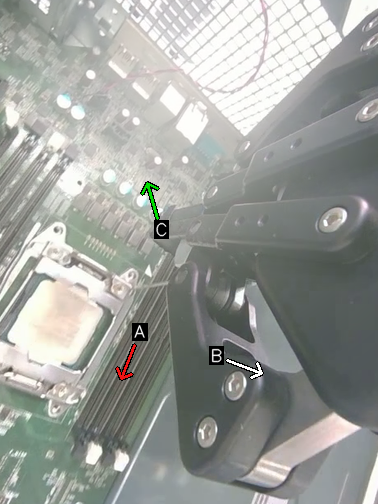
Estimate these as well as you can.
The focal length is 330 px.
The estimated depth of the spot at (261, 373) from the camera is 6.7 centimeters.
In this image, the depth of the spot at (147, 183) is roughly 22.5 centimeters.
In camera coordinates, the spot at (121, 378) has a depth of 21.7 centimeters.
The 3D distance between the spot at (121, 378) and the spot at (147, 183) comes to 13.3 centimeters.
